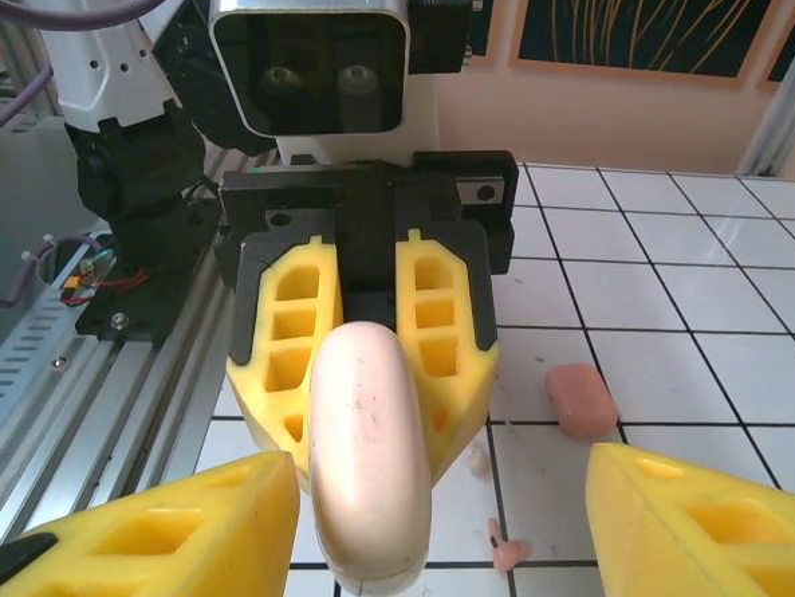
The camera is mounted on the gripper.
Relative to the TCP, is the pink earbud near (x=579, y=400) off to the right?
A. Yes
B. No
A
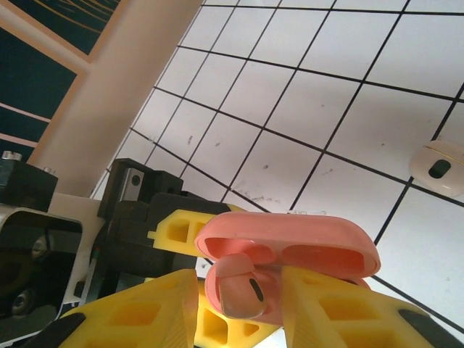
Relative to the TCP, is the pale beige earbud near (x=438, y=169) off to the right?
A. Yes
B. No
A
